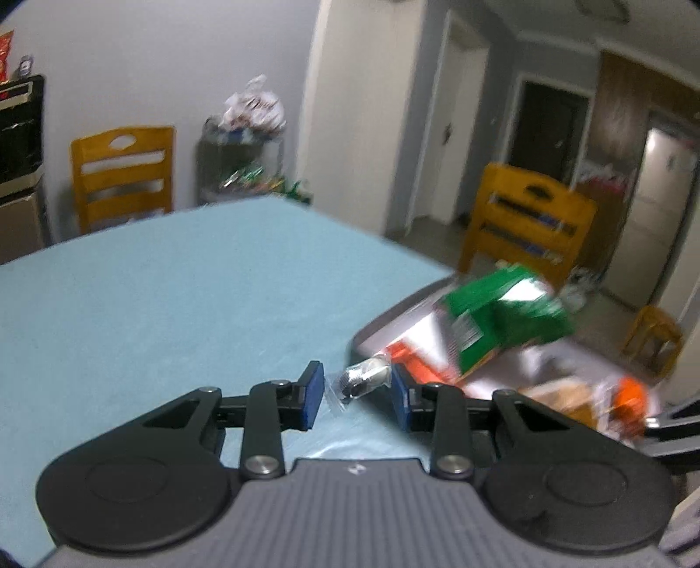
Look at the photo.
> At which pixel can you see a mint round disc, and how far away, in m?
No mint round disc in view
